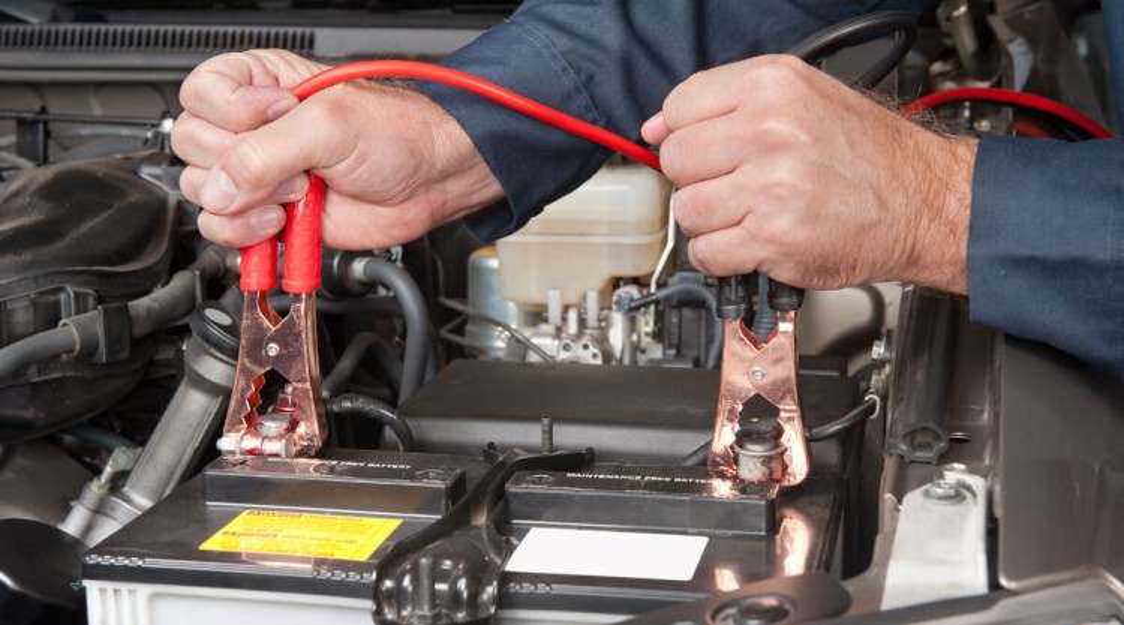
Prompt: Along the viewing direction, how far away is the black hose at x=411, y=319? Roughly is fine.
Response: 45 in

Prompt: How far back from the lens is the alligator clip at x=279, y=343? Roughly is fine.
Response: 37 in

Prompt: Less than 20 in between the lens and the red cable at x=478, y=90? Answer yes or no.
Response: No

Prompt: how far the red cable at x=478, y=90 from the black hose at x=411, y=319
Roughly is fine.
Response: 9 in

